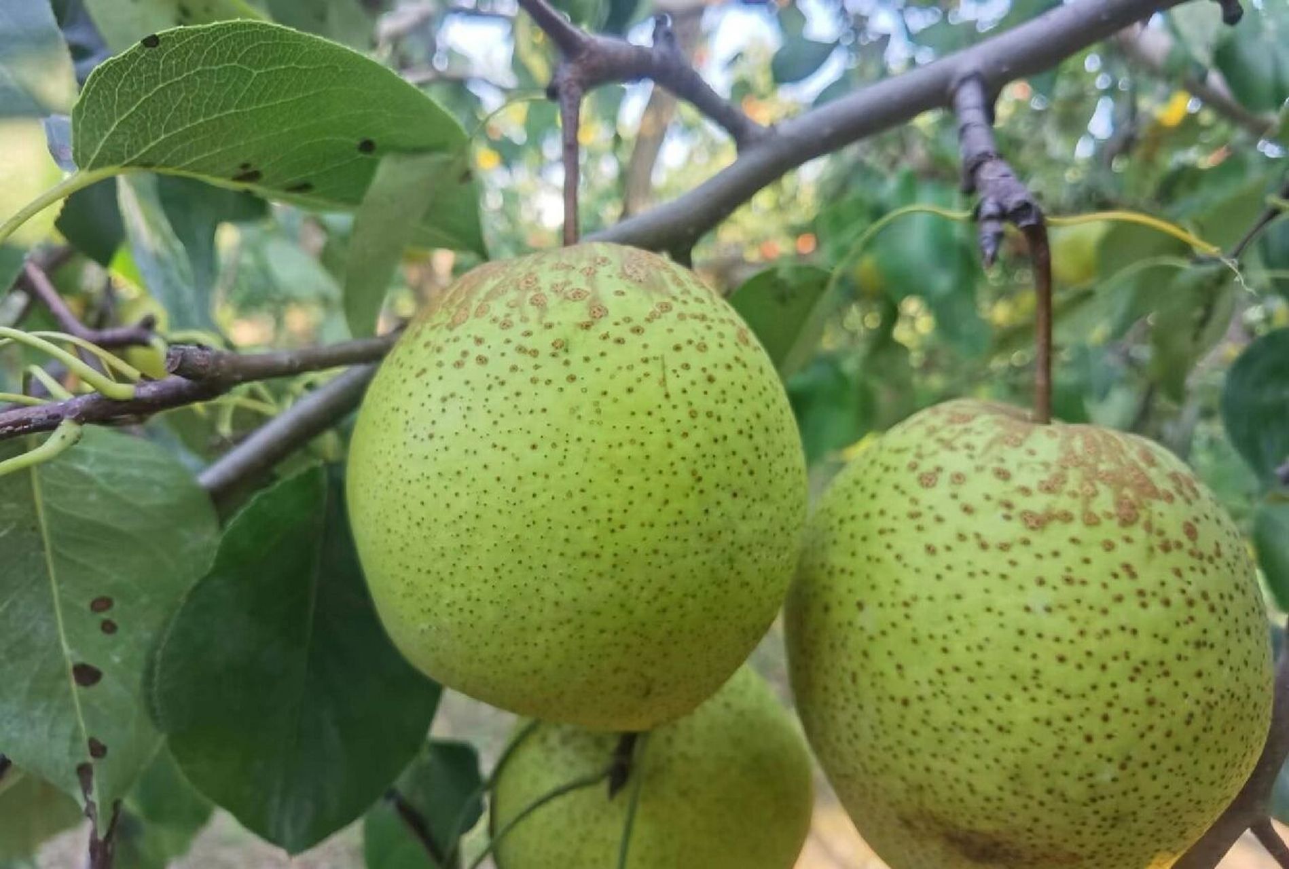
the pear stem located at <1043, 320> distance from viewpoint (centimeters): 25
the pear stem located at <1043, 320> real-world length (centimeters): 4
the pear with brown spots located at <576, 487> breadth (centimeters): 8
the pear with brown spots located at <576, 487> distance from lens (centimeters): 21
